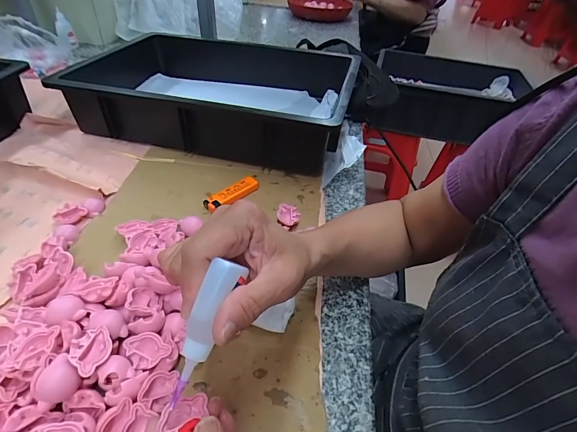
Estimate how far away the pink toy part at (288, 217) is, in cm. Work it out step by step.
Edges: (288, 204), (288, 229)
Actual span ~ 3.2 cm
Span in pixels = 229 - 204 = 25 px
Focal length ~ 340 px
Depth = focal length * actual span / span in pixels = 340 * 3.2 / 25 = 43.5 cm
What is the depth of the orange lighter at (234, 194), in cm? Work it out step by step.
Edges: (205, 208), (257, 180)
Actual span ~ 8.0 cm
Span in pixels = sqrt((257 - 205)**2 + (208 - 180)**2) = 59 px
Depth = focal length * actual span / span in pixels = 340 * 8.0 / 59 = 46.1 cm
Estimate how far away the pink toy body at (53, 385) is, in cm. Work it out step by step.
Edges: (33, 396), (76, 368)
Actual span ~ 3.8 cm
Span in pixels = sqrt((76 - 33)**2 + (396 - 368)**2) = 51 px
Depth = focal length * actual span / span in pixels = 340 * 3.8 / 51 = 25.3 cm
